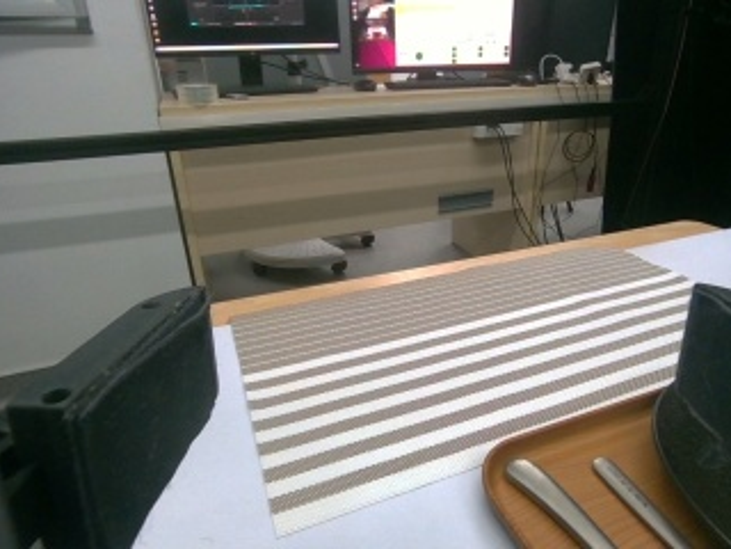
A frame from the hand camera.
Estimate the camera's range to the knife handle @ (549, 492). No need to be exact. Reply in plain English.
Relative to the camera, the knife handle @ (549, 492) sits at a depth of 251 mm.

the depth at point (638, 85)? No need to be exact. Reply in plain English.
From the lens, point (638, 85) is about 1392 mm away.

Find the distance between the tray @ (592, 440) and the camera. No need to be exact. Reply in plain English.
The tray @ (592, 440) sits 290 mm from the camera.

What is the depth value of point (654, 261)? No need to be exact. Reply in plain English.
Along the camera's viewing axis, point (654, 261) is 540 mm out.

Hey, which is nearer the camera, point (444, 444) or point (471, 309)? Reply in plain English.
Of point (444, 444) and point (471, 309), the camera is closer to point (444, 444).

